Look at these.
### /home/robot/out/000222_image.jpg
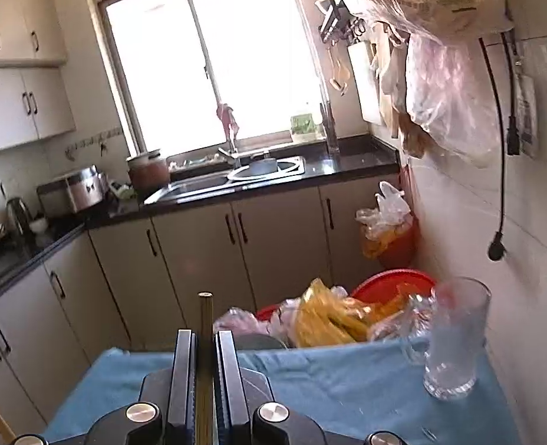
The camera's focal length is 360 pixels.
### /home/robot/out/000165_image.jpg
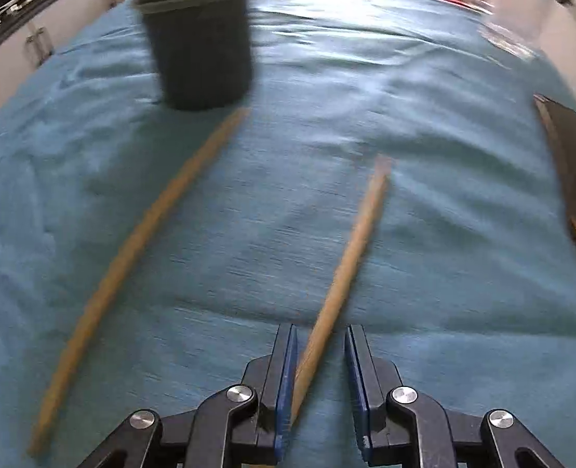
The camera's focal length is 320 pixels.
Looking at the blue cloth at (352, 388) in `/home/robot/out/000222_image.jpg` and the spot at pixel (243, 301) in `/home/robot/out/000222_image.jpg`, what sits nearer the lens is the blue cloth at (352, 388) in `/home/robot/out/000222_image.jpg`.
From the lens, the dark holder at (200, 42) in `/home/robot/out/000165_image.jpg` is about 0.16 m away.
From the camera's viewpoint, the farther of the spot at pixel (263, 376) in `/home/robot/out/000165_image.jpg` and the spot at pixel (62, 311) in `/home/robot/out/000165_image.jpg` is the spot at pixel (62, 311) in `/home/robot/out/000165_image.jpg`.
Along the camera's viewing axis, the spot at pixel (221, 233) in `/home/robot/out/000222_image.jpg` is 1.53 m out.
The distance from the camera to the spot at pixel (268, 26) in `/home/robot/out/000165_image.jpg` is 0.28 m.
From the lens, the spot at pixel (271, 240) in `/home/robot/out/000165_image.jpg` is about 0.15 m away.
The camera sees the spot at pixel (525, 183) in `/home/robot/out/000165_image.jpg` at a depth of 0.16 m.
